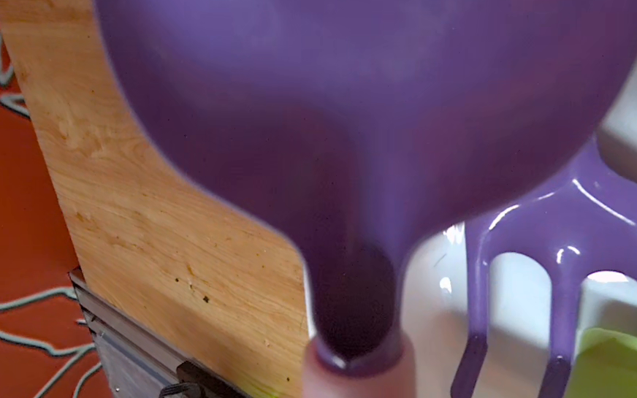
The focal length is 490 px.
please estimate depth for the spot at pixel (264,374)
About 13.4 in from the camera.

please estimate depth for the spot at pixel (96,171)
About 16.5 in from the camera.

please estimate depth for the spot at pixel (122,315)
About 19.9 in from the camera.

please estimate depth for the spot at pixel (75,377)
About 23.7 in from the camera.

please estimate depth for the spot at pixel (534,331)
About 6.9 in from the camera.

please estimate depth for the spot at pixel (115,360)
About 22.1 in from the camera.

